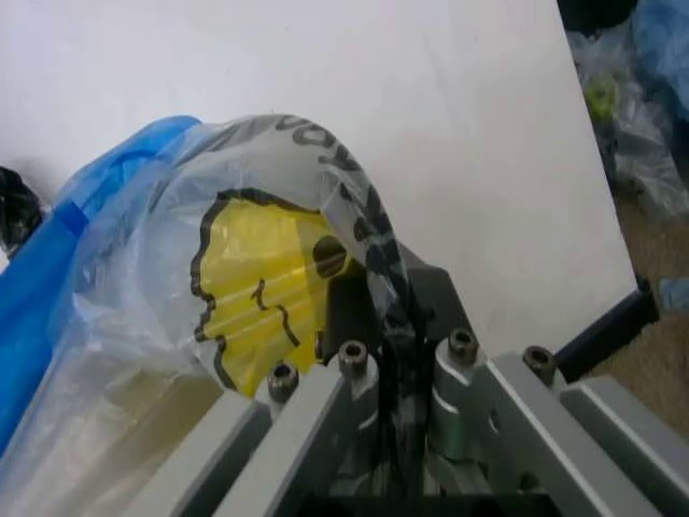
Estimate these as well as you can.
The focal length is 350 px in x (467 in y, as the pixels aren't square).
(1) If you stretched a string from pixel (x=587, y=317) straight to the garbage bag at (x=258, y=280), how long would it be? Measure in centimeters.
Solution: 49.8 cm.
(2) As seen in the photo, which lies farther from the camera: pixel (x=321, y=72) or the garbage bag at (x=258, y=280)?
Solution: Pixel (x=321, y=72).
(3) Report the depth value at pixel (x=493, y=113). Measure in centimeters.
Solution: 35.2 cm.
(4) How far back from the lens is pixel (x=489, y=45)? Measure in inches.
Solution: 13.0 in.
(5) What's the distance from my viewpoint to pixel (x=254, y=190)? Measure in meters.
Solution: 0.131 m.
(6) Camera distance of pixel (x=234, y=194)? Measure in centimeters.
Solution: 13.4 cm.
